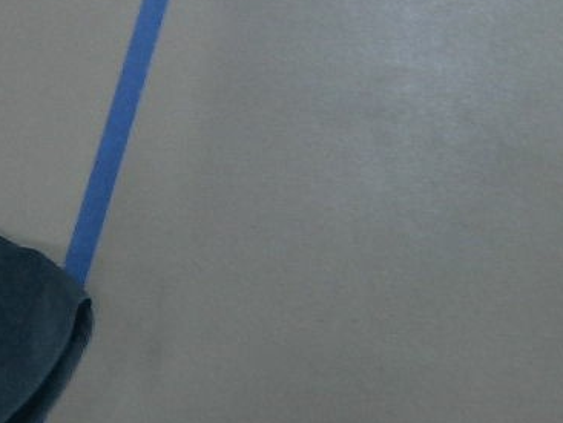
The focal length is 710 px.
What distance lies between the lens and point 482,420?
0.246 metres

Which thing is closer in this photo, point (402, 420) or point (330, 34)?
point (402, 420)

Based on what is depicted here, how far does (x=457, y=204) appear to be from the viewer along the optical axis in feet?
0.858

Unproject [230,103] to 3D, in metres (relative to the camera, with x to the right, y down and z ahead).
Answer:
(-0.019, -0.041, 0.269)

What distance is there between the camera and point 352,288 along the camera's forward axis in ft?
0.837

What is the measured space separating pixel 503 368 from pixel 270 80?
0.440ft

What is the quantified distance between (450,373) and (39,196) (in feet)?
0.533

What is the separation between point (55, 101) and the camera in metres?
0.269

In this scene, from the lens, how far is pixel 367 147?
266 mm

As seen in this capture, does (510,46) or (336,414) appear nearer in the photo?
(336,414)

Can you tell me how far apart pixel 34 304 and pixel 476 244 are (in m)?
0.160

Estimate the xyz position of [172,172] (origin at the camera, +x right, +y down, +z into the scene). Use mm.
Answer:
(-41, -15, 264)

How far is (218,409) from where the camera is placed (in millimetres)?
247

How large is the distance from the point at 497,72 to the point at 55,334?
188 millimetres

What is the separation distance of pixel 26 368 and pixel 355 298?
11.9 cm

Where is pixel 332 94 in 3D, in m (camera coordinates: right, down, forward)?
(0.019, -0.044, 0.270)

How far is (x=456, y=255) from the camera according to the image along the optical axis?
0.846 feet

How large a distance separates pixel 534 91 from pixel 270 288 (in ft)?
0.401

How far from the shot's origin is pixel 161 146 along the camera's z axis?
0.872 ft

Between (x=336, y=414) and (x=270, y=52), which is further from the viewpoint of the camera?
(x=270, y=52)

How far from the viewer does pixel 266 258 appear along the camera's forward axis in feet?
0.844
